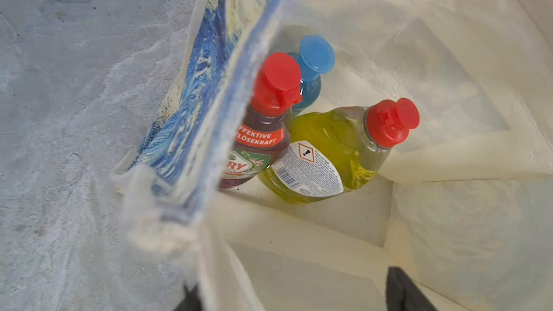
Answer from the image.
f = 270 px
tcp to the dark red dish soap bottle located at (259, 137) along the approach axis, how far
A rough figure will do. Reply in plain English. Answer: The axial distance from the jaws to the dark red dish soap bottle located at (259, 137) is 8 cm.
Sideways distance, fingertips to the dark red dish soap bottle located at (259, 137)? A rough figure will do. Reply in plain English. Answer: The side-to-side move that centers the gripper on the dark red dish soap bottle located at (259, 137) is 3 cm to the left.
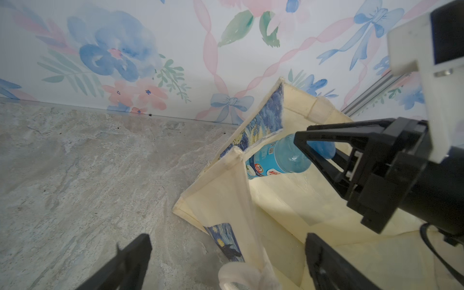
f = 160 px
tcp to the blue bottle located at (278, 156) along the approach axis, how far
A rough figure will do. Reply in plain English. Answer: The axial distance from the jaws to the blue bottle located at (278, 156) is 13 cm.
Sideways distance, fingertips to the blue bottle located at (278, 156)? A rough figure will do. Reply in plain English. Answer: The side-to-side move that centers the gripper on the blue bottle located at (278, 156) is 7 cm to the right.
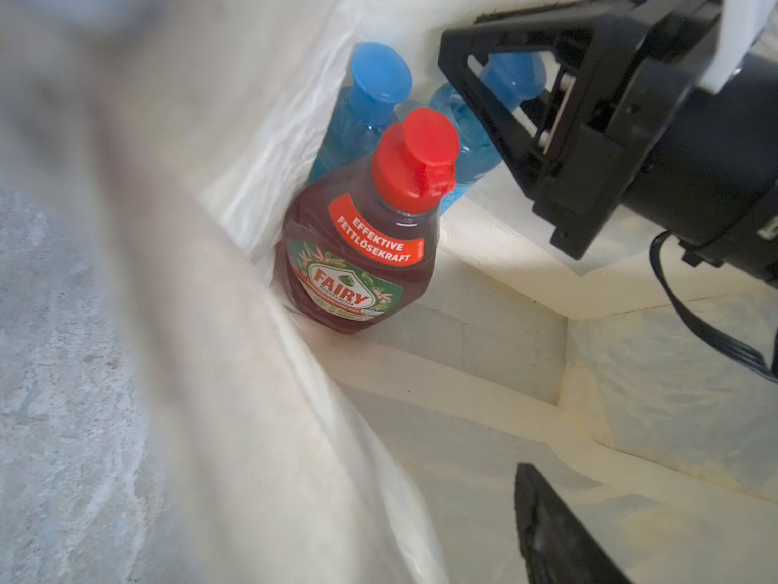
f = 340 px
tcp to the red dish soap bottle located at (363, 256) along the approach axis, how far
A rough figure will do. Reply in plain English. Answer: The axial distance from the jaws to the red dish soap bottle located at (363, 256) is 8 cm.
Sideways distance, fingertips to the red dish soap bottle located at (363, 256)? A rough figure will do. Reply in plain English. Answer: The side-to-side move that centers the gripper on the red dish soap bottle located at (363, 256) is 3 cm to the left.
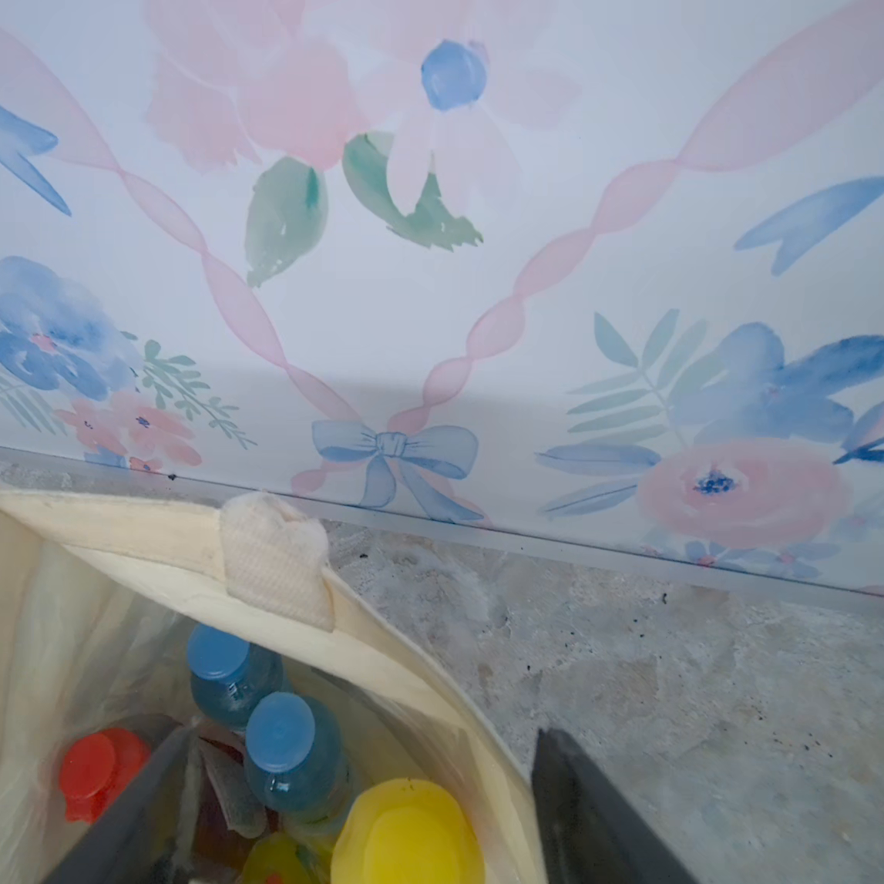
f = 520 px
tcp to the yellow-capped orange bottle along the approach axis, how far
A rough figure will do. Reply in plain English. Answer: The axial distance from the jaws to the yellow-capped orange bottle is 3 cm.
